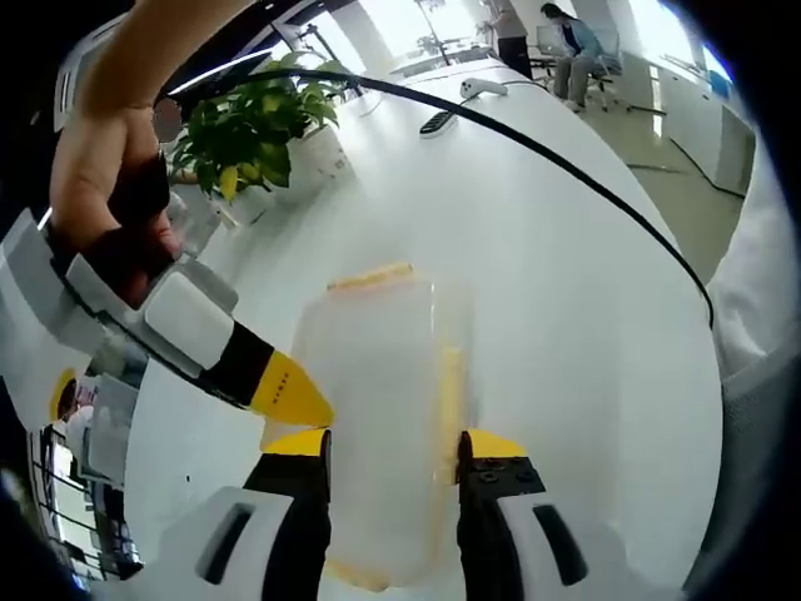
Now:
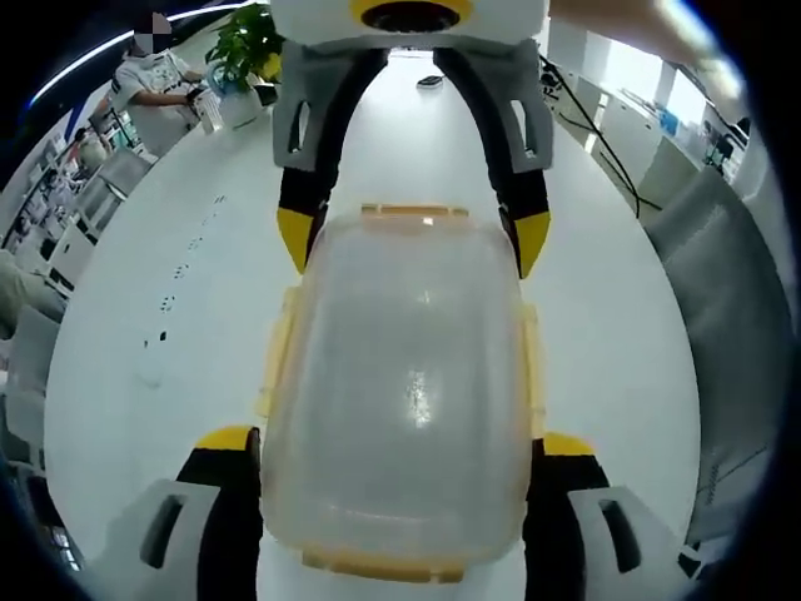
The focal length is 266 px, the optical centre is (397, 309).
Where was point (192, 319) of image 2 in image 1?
[201, 476]
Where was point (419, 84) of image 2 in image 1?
[422, 133]
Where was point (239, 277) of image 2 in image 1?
[220, 460]
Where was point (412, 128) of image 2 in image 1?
[374, 249]
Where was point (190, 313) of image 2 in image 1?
[200, 470]
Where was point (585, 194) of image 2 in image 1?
[617, 372]
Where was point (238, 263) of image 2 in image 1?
[219, 445]
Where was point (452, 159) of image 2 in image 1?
[395, 331]
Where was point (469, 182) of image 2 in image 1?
[400, 390]
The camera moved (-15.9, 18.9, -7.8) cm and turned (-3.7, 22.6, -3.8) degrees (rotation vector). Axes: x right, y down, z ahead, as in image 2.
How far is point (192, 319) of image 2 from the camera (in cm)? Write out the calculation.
Match in image 1: (201, 476)
Lens distortion: too large to triangulate
Depth ≈ 20.1 cm
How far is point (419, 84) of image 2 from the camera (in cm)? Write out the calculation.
Match in image 1: (422, 133)
Lens distortion: too large to triangulate
Depth ≈ 48.9 cm
